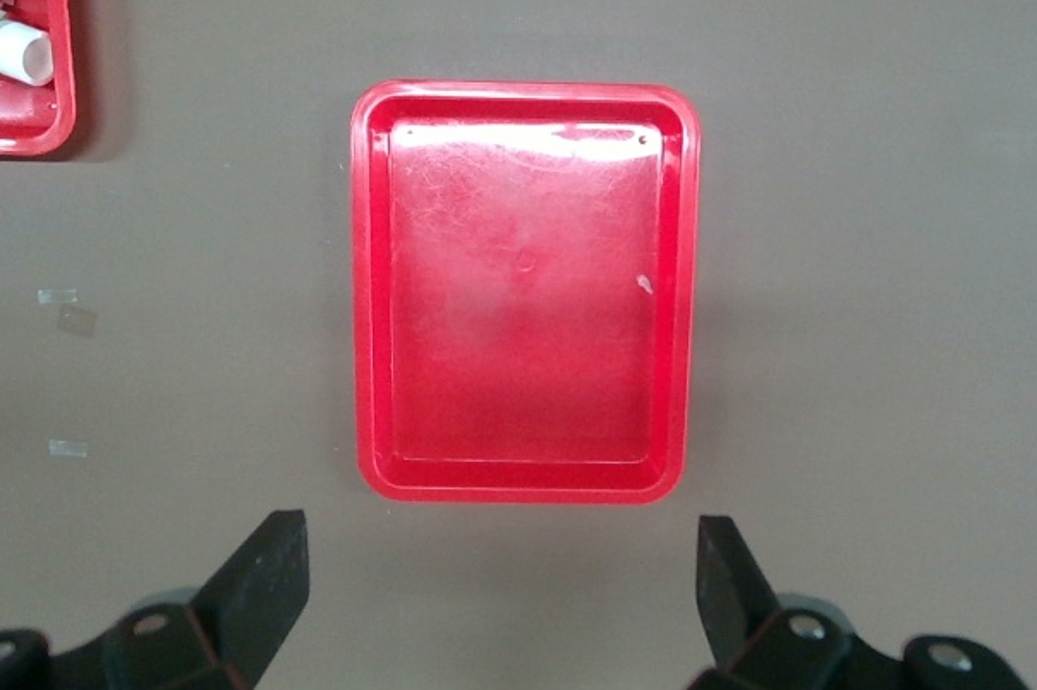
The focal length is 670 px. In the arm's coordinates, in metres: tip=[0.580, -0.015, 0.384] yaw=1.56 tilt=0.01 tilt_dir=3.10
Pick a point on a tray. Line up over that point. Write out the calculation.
Tray: pixel (524, 213)
Going straight down, the gripper lands at: (536, 312)
Error right in the image ≈ -0.009 m
Error up in the image ≈ 0.081 m
Image right, in the arm's axes = (cos(yaw), sin(yaw)) = (cos(1.56), sin(1.56)) = (0.011, 1.000)
Image up, in the arm's axes = (-sin(yaw), cos(yaw)) = (-1.000, 0.011)
Move = error right · image right + error up · image up = -0.009 · (0.011, 1.000) + 0.081 · (-1.000, 0.011) = (-0.081, -0.008) m
Target = tip + move = (0.580, -0.015) + (-0.081, -0.008) = (0.499, -0.023) m
Distance to move = √((-0.081)² + (-0.008)²) = 0.081 m
Lined up before the move (within 0.02 m)? 0.081 ≥ 0.02, so no
